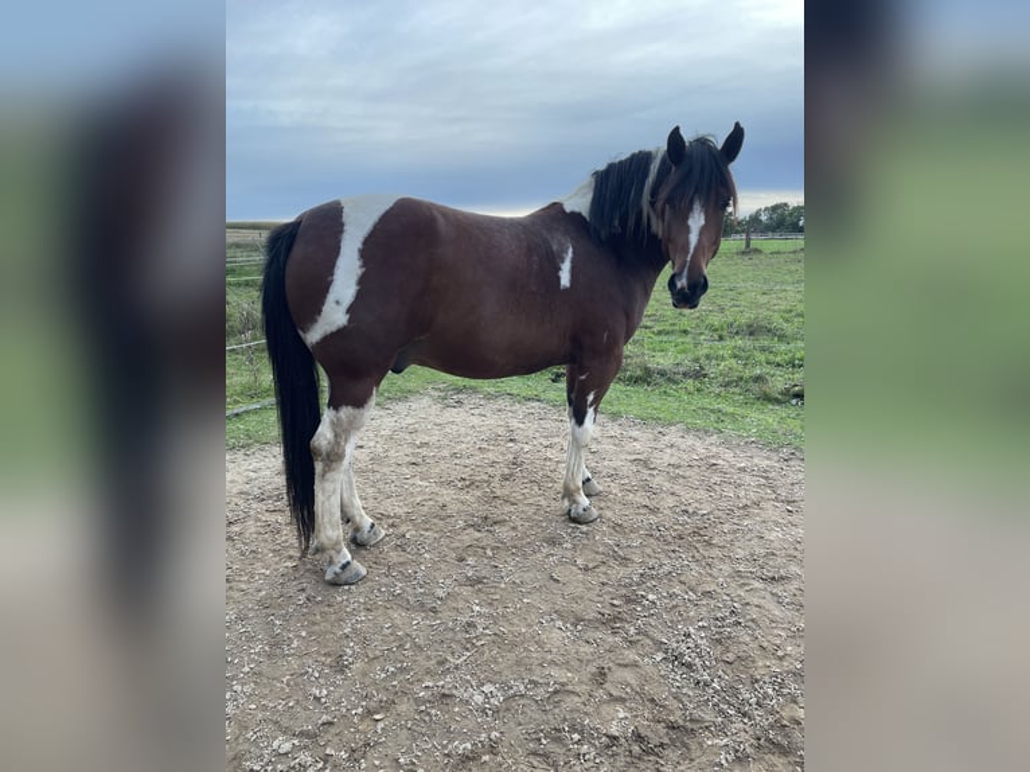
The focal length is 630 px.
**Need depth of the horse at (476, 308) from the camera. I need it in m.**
2.63 meters.

